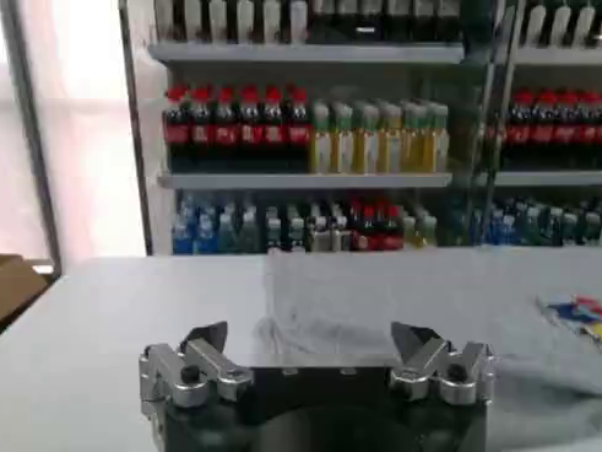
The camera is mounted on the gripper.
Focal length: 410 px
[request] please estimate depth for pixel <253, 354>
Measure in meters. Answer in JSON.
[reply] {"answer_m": 0.317}
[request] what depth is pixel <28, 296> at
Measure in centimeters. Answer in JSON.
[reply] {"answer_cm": 177.2}
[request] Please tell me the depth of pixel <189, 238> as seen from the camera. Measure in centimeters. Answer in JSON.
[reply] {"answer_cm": 124.8}
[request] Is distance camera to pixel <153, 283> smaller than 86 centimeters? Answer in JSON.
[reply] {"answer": true}
